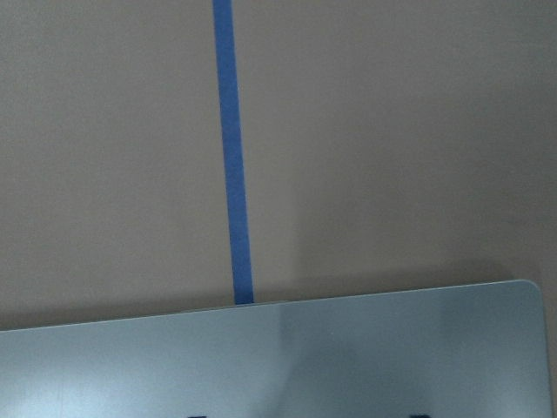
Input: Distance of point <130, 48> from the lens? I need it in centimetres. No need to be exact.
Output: around 21 cm
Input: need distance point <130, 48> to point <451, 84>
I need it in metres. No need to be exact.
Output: around 0.17 m
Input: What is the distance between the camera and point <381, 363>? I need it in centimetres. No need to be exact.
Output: around 20 cm
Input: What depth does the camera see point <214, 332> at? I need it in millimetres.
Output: around 204 mm
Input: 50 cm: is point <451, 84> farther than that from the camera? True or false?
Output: false
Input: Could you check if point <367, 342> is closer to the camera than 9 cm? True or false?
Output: false
